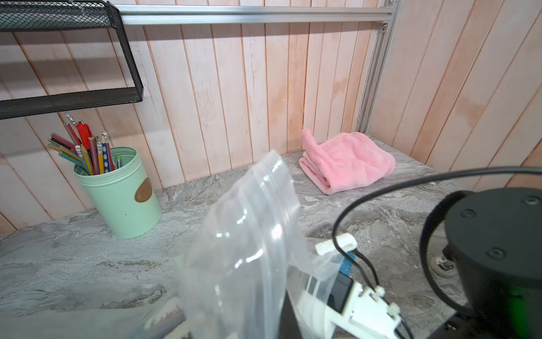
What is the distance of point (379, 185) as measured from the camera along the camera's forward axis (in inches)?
22.23

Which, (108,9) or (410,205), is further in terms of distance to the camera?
(410,205)

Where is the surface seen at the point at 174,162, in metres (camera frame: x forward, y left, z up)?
(0.562, 0.266, 0.017)

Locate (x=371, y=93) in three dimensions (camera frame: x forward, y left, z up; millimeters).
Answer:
(750, -367, 259)

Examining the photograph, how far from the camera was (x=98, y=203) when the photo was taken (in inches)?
15.01

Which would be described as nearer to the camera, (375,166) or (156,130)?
(156,130)

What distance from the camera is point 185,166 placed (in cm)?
58.0

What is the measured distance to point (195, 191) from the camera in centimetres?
54.5

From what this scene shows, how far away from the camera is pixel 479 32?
48.9cm

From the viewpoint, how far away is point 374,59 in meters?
0.71

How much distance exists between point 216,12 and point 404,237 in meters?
0.59

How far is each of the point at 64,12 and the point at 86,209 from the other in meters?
0.42

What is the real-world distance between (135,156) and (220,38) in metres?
0.32

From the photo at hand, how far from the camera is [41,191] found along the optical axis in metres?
0.46

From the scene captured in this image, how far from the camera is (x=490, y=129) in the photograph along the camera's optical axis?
50.5 cm

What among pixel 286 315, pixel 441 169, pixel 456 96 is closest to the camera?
pixel 286 315

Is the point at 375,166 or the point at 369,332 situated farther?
the point at 375,166

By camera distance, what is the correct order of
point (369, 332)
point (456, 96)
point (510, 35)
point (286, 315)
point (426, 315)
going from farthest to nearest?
point (456, 96)
point (510, 35)
point (426, 315)
point (369, 332)
point (286, 315)

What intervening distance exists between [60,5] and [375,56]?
2.554 feet

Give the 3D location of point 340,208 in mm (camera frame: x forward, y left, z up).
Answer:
(497, -167, -88)

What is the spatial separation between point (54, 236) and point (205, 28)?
0.54m

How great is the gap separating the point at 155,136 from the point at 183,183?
13.8cm

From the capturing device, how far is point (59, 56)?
0.39 meters
